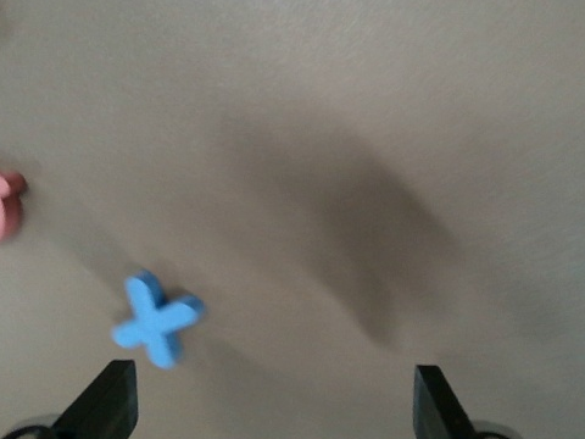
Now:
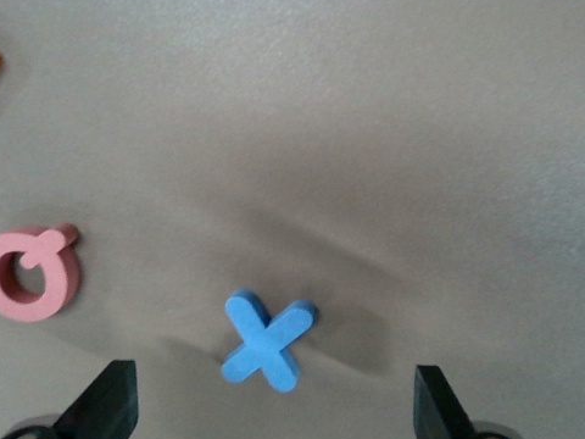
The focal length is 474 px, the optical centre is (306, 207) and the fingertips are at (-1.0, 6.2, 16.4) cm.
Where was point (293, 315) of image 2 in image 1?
[182, 309]
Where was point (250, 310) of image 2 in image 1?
[146, 292]
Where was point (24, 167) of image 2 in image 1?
out of view
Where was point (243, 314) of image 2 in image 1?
[139, 293]
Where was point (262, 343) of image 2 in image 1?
[151, 323]
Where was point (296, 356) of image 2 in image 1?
[178, 340]
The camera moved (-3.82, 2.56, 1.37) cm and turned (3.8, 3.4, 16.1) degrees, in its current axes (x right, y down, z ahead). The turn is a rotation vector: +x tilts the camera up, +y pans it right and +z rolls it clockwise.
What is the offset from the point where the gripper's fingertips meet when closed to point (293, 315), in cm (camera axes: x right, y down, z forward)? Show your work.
Same point in image 1: (182, 309)
Lens distortion: small
Corrected for the turn = (182, 309) rotated by (-3.8, -3.4, -16.1) degrees = (188, 380)
Disparity in x = 188 - 293 = -105 px
Pixels from centre = 188 - 306 = -118 px
Depth = (focal length * move right - pixels from centre * move ahead) / disparity = (474 * (-3.82) - (-118) * 1.37) / (-105) = (-1810.68 - (-161.66)) / (-105) = -1649.02 / (-105) = 15.7 cm
Right of the camera = (x - centre x) * depth / focal length = (293 - 306) * 15.7 / 474 = -0.4 cm
Down from the camera = (y - centre y) * depth / focal length = (315 - 207) * 15.7 / 474 = 3.6 cm
From the fingertips = (right, down, depth) - fingertips = (-0.4, 3.6, 15.7) - (-1.0, 6.2, 16.4) = (0.6, -2.6, -0.7) cm
Between the fingers? no
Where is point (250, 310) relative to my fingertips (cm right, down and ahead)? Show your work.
Same point in image 1: (146, 292)
Lens distortion: small
Corrected for the turn = (146, 292) rotated by (-3.8, -3.4, -16.1) degrees = (147, 374)
Disparity in x = 147 - 250 = -103 px
Pixels from centre = 147 - 306 = -159 px
Depth = (focal length * move right - pixels from centre * move ahead) / disparity = (474 * (-3.82) - (-159) * 1.37) / (-103) = (-1810.68 - (-217.83)) / (-103) = -1592.85 / (-103) = 15.5 cm
Right of the camera = (x - centre x) * depth / focal length = (250 - 306) * 15.5 / 474 = -1.8 cm
Down from the camera = (y - centre y) * depth / focal length = (310 - 207) * 15.5 / 474 = 3.4 cm
From the fingertips = (right, down, depth) - fingertips = (-1.8, 3.4, 15.5) - (-1.0, 6.2, 16.4) = (-0.8, -2.8, -0.9) cm
Between the fingers? no
